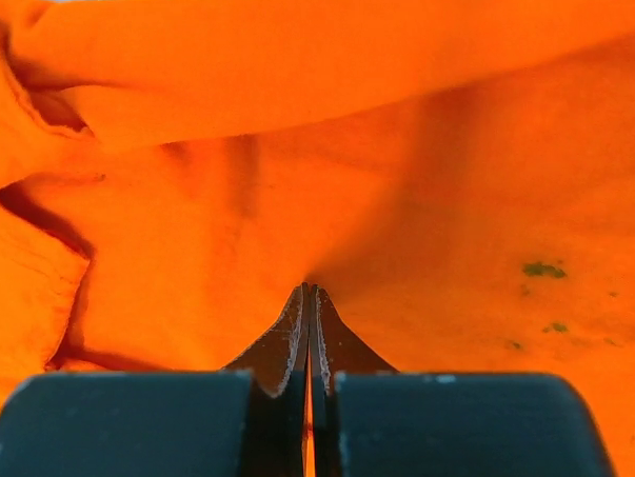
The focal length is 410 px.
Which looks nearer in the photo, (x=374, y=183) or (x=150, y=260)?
(x=374, y=183)

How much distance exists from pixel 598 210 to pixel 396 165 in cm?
6.3

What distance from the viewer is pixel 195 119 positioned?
13.6 cm

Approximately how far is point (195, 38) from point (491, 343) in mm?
142

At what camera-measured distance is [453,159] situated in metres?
0.128

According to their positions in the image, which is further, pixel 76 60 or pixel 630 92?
pixel 76 60

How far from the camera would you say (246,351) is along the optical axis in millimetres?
90

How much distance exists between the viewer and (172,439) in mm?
31

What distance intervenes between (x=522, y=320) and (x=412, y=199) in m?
0.056

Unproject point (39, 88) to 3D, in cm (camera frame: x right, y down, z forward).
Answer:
(-10.0, -5.4, 14.6)

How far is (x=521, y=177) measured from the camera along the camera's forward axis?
126 millimetres

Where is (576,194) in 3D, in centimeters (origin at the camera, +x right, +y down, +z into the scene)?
(7.9, -1.4, 12.5)

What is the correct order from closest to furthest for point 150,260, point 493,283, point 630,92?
point 630,92
point 493,283
point 150,260

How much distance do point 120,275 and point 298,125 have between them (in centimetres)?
9.7

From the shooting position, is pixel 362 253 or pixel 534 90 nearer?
pixel 534 90

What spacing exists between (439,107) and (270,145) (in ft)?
0.183

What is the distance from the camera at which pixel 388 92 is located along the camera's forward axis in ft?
0.408

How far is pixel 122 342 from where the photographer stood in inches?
7.06

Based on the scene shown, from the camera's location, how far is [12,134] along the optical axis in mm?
148

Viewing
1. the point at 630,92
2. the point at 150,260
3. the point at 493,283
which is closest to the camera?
the point at 630,92

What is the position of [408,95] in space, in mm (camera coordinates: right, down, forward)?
(27, -43, 124)

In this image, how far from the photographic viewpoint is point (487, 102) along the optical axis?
12.3cm

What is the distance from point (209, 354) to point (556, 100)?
0.150 m
